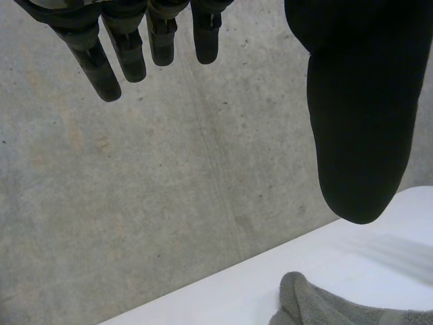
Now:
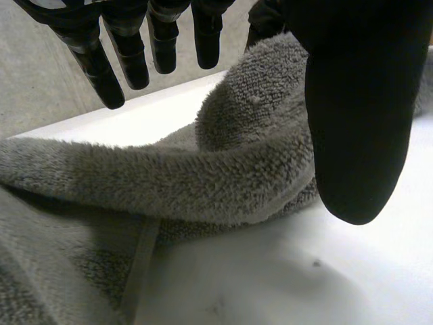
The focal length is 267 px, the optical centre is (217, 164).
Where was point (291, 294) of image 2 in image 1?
out of view
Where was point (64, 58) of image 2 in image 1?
[232, 215]
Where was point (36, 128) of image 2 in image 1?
[206, 276]
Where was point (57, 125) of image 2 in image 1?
[224, 274]
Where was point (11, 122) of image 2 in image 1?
[189, 272]
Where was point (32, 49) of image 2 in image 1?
[211, 211]
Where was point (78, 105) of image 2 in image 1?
[240, 253]
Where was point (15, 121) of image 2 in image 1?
[192, 271]
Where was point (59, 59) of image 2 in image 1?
[229, 216]
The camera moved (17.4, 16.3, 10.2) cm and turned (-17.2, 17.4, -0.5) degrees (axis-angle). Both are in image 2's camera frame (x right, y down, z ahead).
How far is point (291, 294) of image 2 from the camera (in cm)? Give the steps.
Same point in image 1: out of view, so can't triangulate
Depth ≈ 23.6 cm
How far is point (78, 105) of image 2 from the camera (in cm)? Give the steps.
Same point in image 1: (240, 253)
Lens distortion: small
Without the rotation = (240, 253) rotated by (17.2, -17.4, 0.5) degrees = (158, 170)
Disparity in x = 158 - 78 = 80 px
Pixels from centre = 158 - 217 = -59 px
Depth = (focal length · move right - pixels from centre · move ahead) / disparity = (267 · 17.4 - (-59) · 10.2) / 80 = (4645.8 - (-601.8)) / 80 = 5247.6 / 80 = 65.6 cm
